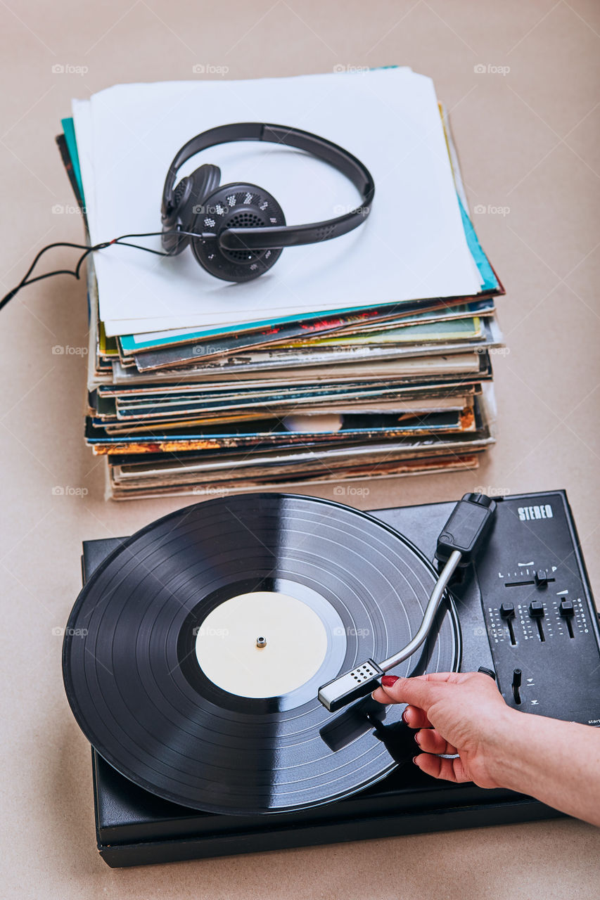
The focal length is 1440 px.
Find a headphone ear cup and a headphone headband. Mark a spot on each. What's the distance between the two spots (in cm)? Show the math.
Headphone ear cup: pixel (188, 206), depth ~ 115.4 cm
Headphone headband: pixel (285, 140), depth ~ 126.7 cm
Gap in the image plane ~ 11.0 cm
Depth gap = 126.7 - 115.4 = 11.3 cm
Distance = sqrt(gap in the image plane**2 + depth gap**2) = sqrt(11.0**2 + 11.3**2) = 15.8 cm
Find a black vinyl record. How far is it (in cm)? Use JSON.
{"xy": [231, 723], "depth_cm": 98.7}
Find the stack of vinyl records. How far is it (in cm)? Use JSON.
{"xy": [300, 323], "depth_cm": 116.0}
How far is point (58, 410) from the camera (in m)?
1.280
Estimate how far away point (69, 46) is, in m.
1.550
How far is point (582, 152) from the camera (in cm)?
145.8
